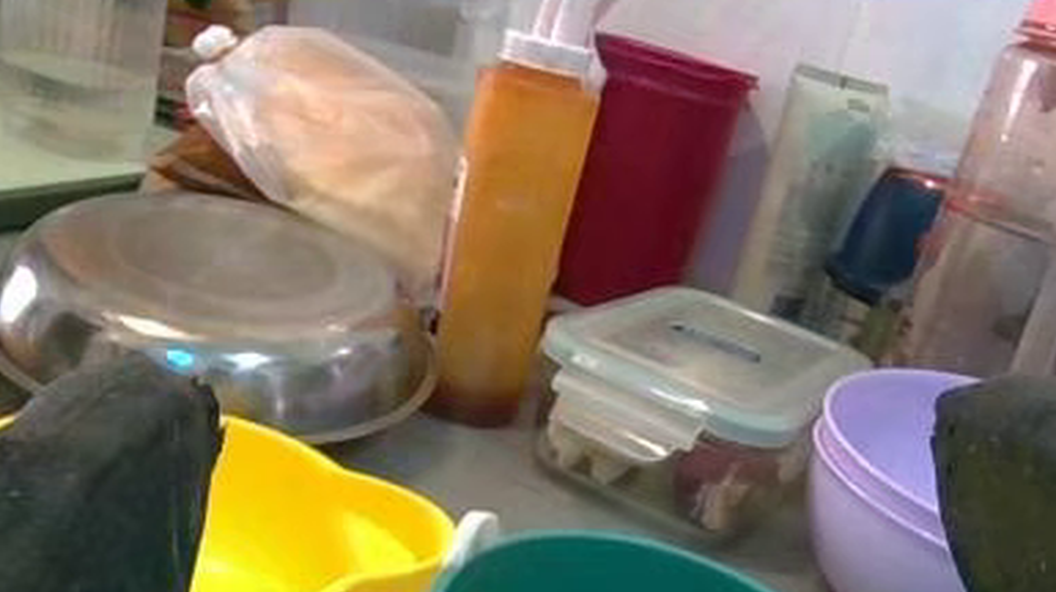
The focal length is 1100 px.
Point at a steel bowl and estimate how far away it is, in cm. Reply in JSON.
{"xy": [240, 294], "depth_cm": 41.1}
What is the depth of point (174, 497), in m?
0.085
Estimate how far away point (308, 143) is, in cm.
50.4
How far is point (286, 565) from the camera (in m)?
0.301
